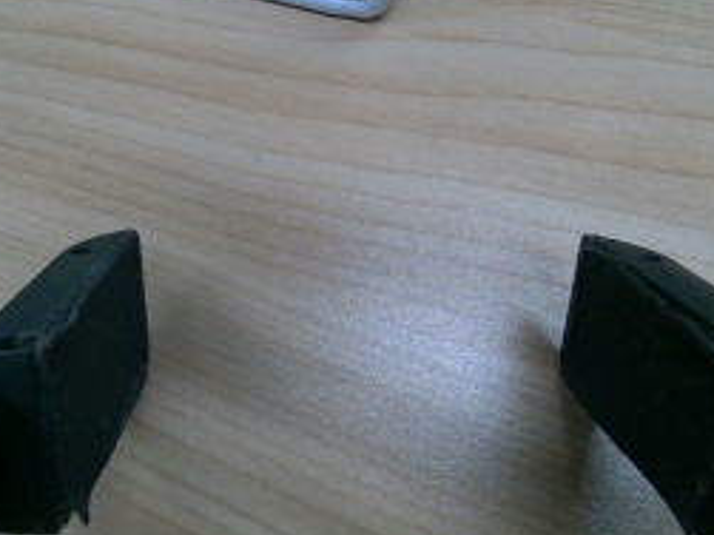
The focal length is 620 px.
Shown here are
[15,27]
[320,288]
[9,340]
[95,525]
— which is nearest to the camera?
[9,340]

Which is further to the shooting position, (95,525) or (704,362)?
(95,525)

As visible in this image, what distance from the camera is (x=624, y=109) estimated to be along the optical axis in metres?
0.136

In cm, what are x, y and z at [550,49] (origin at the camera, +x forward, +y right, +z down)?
(14.2, 4.3, -4.9)

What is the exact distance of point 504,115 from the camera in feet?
0.435

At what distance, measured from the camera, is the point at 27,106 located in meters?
0.124

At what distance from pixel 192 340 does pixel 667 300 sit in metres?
0.071

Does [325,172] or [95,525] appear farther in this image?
[325,172]

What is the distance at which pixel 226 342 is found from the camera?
10.5 cm

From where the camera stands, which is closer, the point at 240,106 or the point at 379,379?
the point at 379,379

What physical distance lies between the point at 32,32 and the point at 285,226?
7.8 centimetres

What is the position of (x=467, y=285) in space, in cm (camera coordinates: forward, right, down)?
(11.4, 2.0, 0.3)

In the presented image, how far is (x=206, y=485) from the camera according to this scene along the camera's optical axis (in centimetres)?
9.5

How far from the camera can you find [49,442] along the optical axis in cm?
6.1

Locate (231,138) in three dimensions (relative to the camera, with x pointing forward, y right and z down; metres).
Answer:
(0.124, -0.026, -0.026)

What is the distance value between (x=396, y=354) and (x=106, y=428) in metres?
0.050

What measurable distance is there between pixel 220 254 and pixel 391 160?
1.54 inches

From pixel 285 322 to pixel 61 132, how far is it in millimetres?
63

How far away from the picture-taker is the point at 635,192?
0.414ft

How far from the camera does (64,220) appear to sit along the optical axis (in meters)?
0.113

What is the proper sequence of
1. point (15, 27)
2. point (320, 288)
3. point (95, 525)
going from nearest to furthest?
point (95, 525) < point (320, 288) < point (15, 27)

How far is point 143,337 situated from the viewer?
9.6 centimetres
